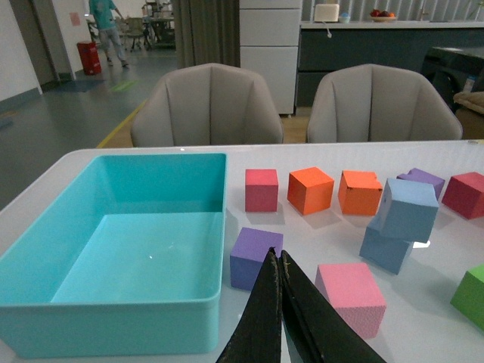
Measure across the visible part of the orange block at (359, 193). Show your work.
Physical size: about 8.0 cm
Edge pixels: (358, 214), (361, 171)
Size in pixels = sqrt((361 - 358)^2 + (214 - 171)^2) = 43 px
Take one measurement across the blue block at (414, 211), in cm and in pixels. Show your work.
Physical size: about 6.9 cm
Edge pixels: (380, 205), (435, 215)
Size in pixels = sqrt((435 - 380)^2 + (215 - 205)^2) = 56 px
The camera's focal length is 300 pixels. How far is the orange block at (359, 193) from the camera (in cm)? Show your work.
Depth = focal length * physical size / size in pixels = 300 * 8.0 / 43 = 55.8 cm
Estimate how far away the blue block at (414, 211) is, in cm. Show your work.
Depth = focal length * physical size / size in pixels = 300 * 6.9 / 56 = 37.0 cm
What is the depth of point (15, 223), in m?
0.535
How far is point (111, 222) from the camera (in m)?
0.533
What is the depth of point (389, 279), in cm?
42.5
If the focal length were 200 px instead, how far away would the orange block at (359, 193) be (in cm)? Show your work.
Depth = focal length * physical size / size in pixels = 200 * 8.0 / 43 = 37.2 cm
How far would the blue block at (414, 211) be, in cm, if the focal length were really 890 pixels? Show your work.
Depth = focal length * physical size / size in pixels = 890 * 6.9 / 56 = 109.7 cm
